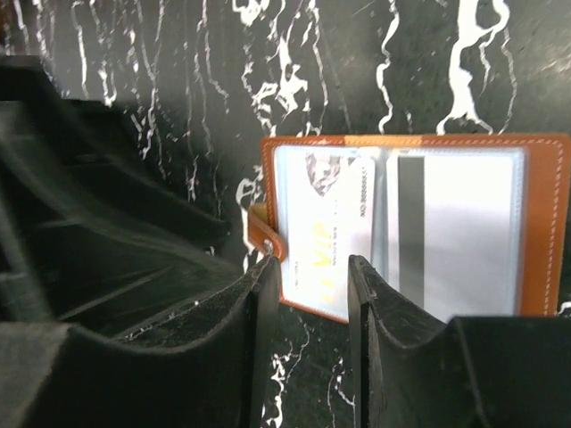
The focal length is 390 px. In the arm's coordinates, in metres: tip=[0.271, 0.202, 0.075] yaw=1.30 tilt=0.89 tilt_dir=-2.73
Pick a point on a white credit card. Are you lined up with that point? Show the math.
White credit card: pixel (324, 174)
Spot straight below the gripper: (379, 235)
Gap right in the image ≈ -0.033 m
Gap up in the image ≈ 0.028 m
Image right, in the arm's axes = (cos(yaw), sin(yaw)) = (cos(1.30), sin(1.30)) = (0.267, 0.964)
Image up, in the arm's axes = (-sin(yaw), cos(yaw)) = (-0.964, 0.267)
Move = gap right × image right + gap up × image up = -0.033 × (0.267, 0.964) + 0.028 × (-0.964, 0.267) = (-0.036, -0.024) m
New position = tip + move = (0.271, 0.202) + (-0.036, -0.024) = (0.235, 0.178) m
Length of the move = √((-0.036)² + (-0.024)²) = 0.043 m
Lined up (within 0.02 m)? 0.043 ≥ 0.02, so no
